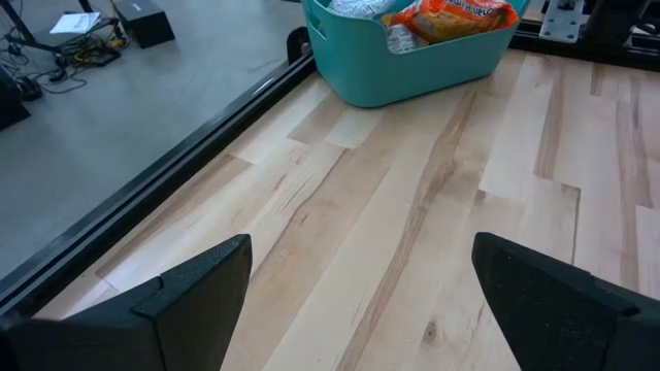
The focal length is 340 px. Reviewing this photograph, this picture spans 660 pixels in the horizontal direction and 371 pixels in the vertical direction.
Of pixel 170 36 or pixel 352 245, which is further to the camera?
pixel 170 36

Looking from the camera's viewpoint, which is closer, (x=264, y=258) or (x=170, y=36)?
(x=264, y=258)

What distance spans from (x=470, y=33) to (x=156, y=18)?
2940 millimetres

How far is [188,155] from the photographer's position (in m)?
0.362

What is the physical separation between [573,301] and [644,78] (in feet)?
1.810

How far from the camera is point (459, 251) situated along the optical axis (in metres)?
0.281

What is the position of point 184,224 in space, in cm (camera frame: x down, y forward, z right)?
(3.4, 31.6, -14.1)

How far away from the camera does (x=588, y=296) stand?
0.213 ft

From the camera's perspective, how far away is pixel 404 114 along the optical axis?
415mm

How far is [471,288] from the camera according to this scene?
0.258 meters

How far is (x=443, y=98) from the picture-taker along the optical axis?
0.435 m

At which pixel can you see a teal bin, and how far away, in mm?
(414, 56), 375 mm

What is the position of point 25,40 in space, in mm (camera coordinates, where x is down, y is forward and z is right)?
(-1040, 2329, -2159)

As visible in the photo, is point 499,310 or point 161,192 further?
point 161,192

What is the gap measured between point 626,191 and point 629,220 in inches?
1.48

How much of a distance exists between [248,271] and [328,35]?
332mm

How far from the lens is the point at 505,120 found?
0.398 m

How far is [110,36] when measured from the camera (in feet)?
8.628
